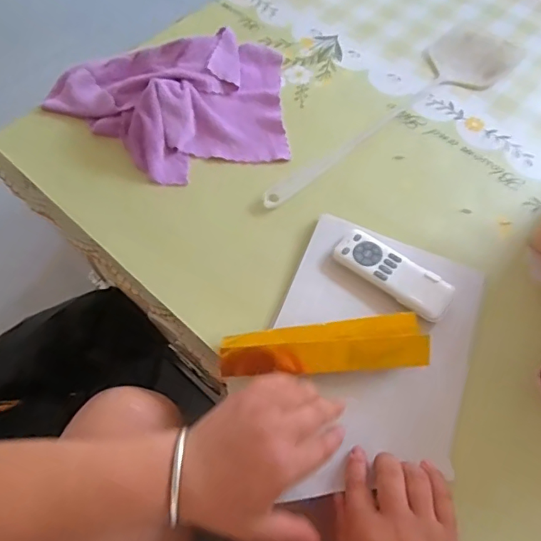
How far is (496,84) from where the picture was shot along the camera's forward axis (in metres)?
0.695

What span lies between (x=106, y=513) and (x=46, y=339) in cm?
52.1

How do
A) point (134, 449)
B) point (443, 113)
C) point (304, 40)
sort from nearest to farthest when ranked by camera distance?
point (134, 449), point (443, 113), point (304, 40)

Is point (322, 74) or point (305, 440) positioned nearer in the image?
point (305, 440)

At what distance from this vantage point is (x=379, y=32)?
75.6cm

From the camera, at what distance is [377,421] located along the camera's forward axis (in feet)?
1.461

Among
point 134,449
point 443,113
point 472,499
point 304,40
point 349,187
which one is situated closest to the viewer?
point 134,449

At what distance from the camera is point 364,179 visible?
60.8 cm

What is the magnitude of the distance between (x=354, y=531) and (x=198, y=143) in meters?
0.459

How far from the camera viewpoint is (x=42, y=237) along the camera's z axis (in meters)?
1.550

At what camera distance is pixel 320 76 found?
0.704 meters

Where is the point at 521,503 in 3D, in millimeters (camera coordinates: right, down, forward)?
(221, 205, 442)

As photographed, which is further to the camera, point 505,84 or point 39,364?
point 39,364

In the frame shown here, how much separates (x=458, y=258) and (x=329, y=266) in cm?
14.6

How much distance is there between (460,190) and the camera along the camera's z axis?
0.606 metres

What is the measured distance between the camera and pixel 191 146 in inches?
24.40

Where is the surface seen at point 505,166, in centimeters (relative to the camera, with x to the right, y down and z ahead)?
(29.2, -12.9, 62.3)

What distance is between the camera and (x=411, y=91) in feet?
2.270

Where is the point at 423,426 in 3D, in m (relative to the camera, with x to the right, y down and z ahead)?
(0.136, 0.139, 0.446)

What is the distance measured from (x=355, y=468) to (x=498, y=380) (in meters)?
0.178

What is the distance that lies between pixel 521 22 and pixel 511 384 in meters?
0.591

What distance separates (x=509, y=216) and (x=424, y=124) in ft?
0.545
